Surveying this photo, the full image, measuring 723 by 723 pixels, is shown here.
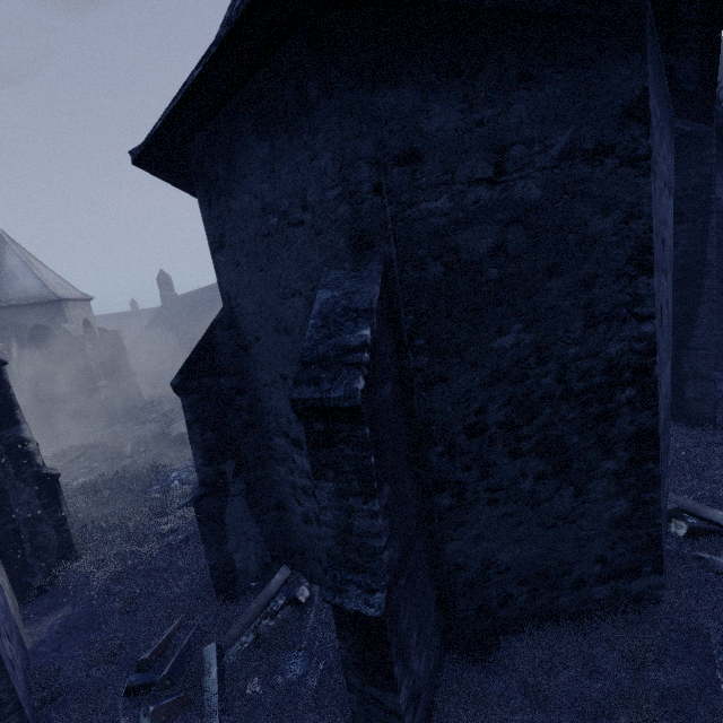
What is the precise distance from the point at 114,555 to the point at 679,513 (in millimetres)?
10822

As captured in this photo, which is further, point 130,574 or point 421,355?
point 130,574

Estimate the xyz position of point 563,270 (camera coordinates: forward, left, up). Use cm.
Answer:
(390, -218, 98)

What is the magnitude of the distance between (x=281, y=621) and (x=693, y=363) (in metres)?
10.4

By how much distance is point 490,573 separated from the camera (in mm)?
4406

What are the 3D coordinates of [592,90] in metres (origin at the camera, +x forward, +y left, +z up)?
(3.64, -2.32, 2.72)

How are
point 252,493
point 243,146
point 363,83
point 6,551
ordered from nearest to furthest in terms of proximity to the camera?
point 363,83
point 243,146
point 252,493
point 6,551

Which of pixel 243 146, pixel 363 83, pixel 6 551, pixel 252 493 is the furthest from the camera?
pixel 6 551

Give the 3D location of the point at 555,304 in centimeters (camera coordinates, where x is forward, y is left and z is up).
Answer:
(395, -212, 62)

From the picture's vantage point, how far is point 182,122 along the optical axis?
441cm

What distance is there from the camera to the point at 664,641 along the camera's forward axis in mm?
4133

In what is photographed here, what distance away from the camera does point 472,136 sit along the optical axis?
357 centimetres

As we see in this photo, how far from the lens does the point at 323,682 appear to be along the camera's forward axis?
4.47m

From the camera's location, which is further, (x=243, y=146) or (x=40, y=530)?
(x=40, y=530)

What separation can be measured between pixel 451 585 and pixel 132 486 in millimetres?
11207

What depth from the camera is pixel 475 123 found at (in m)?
3.56

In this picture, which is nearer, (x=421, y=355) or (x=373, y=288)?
(x=373, y=288)

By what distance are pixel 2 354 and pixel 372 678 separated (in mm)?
23919

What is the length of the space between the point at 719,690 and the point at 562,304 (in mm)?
4123

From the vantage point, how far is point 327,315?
11.6 ft

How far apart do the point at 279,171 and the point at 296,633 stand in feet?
19.7

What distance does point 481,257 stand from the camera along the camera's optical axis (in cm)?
378

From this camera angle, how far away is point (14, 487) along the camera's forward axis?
7148mm
